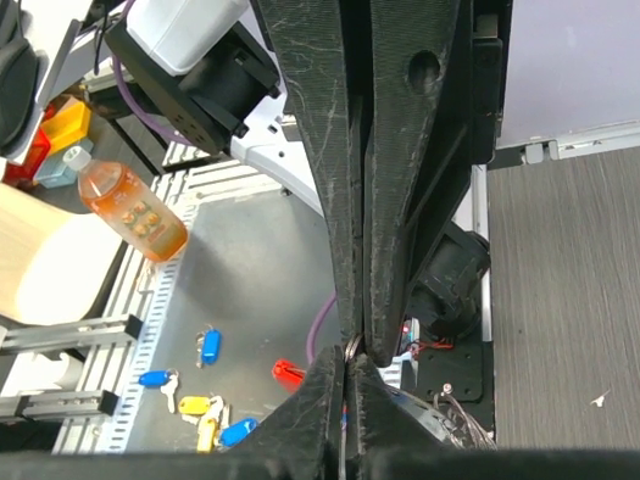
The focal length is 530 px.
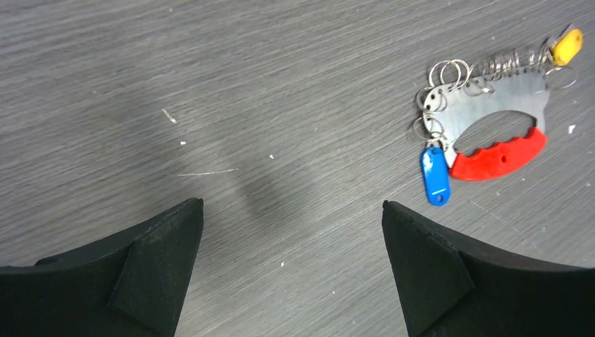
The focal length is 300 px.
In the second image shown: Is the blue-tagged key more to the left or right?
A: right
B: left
A: right
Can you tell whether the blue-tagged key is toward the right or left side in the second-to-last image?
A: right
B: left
B: left
